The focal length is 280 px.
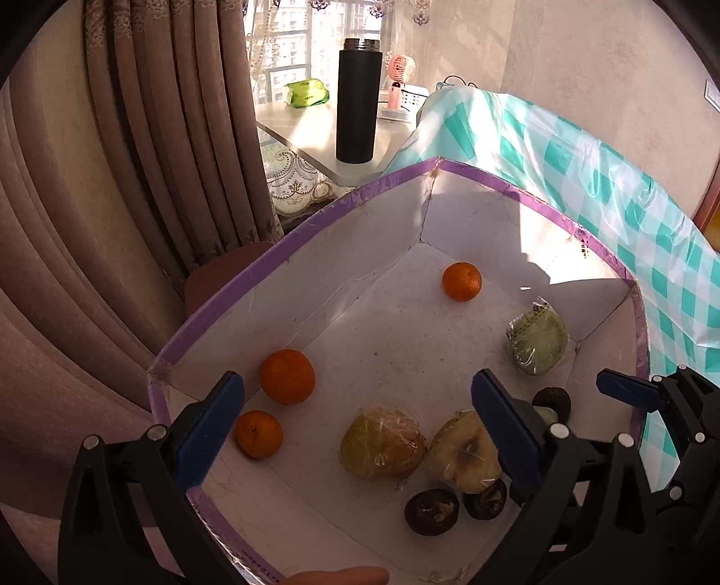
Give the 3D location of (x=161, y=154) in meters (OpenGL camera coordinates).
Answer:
(-0.445, 0.320, -0.446)

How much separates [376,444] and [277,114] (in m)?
0.843

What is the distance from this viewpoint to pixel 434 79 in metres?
0.811

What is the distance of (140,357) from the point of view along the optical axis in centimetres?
27.2

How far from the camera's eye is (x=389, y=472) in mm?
168

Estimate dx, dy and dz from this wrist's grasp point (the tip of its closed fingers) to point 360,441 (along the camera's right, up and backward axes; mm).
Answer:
(1, -69, -48)

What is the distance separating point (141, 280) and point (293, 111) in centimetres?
62.3

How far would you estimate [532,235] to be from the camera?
0.239 m

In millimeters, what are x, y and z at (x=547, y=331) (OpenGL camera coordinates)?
(174, -33, -211)

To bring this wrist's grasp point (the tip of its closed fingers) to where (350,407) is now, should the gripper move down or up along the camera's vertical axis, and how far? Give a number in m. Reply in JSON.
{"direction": "down", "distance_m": 0.059}

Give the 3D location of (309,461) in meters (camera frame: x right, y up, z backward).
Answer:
(-0.040, -0.132, -0.191)

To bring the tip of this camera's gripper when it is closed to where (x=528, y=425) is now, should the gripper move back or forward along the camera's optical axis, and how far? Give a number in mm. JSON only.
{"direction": "back", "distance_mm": 64}

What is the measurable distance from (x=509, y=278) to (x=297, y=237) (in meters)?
0.238

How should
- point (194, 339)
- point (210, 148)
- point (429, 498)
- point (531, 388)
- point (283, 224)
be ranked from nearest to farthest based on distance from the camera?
point (194, 339)
point (429, 498)
point (531, 388)
point (210, 148)
point (283, 224)

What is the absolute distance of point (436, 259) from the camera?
0.318 metres

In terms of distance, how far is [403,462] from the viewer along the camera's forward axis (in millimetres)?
171

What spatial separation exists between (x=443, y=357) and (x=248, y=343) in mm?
171

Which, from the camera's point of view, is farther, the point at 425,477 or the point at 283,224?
the point at 283,224

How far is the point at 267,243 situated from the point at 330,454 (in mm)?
626

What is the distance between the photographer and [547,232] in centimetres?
22.5

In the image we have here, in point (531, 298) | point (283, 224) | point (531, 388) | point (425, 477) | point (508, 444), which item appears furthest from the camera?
point (283, 224)

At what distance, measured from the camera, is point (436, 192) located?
27.5 centimetres

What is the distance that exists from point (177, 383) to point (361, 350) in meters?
0.161

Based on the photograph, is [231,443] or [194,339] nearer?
[194,339]

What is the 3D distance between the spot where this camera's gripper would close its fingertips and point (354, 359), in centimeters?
11.9

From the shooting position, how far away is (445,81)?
28.17 inches

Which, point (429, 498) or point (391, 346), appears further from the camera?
point (391, 346)
